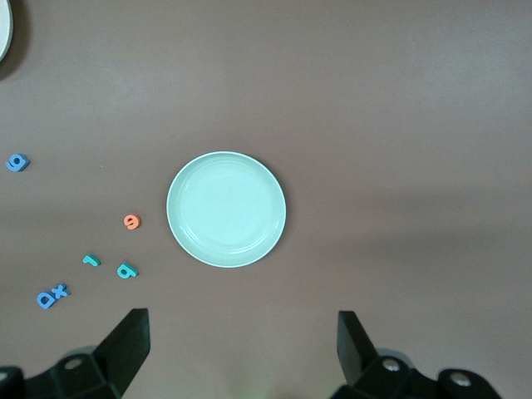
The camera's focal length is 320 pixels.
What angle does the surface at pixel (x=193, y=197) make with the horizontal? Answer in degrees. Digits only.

5

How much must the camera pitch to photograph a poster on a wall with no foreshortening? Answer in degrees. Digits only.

77

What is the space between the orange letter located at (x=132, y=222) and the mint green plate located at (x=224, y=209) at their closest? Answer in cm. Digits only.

6.0

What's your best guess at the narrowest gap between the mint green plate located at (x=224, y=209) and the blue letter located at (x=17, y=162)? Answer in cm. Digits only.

25.3

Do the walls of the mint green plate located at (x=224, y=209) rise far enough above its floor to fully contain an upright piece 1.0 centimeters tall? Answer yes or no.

yes

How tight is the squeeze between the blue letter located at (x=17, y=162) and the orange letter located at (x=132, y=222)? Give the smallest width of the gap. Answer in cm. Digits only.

18.7

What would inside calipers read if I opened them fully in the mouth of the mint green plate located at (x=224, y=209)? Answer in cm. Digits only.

18.8

